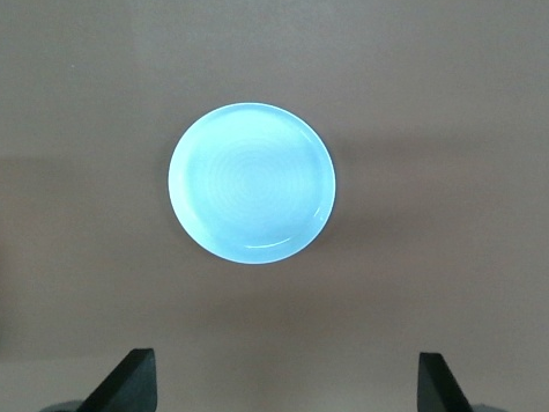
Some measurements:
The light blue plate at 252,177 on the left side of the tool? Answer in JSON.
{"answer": true}
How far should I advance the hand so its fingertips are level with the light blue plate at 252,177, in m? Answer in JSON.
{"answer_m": 0.350}
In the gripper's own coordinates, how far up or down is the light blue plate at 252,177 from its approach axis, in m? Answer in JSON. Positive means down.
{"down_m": -0.045}
